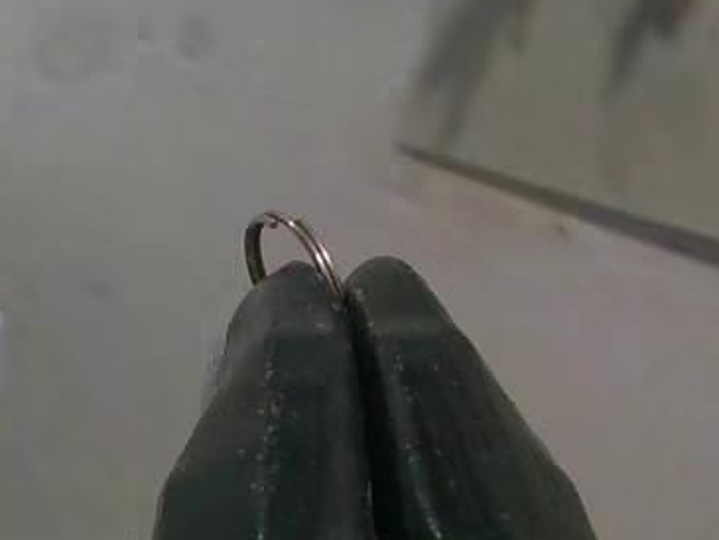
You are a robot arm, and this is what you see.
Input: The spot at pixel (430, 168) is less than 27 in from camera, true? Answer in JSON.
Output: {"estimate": true}
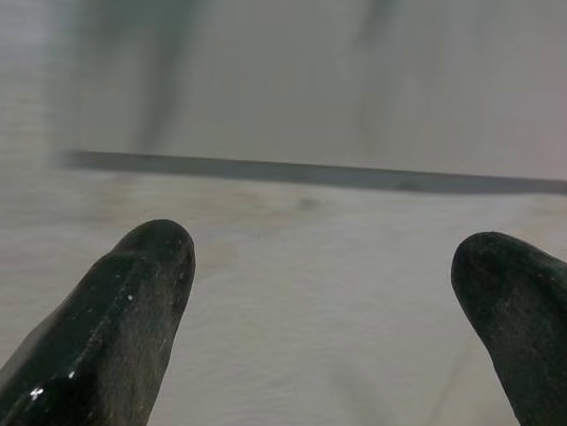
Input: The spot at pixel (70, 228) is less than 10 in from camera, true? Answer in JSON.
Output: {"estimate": true}
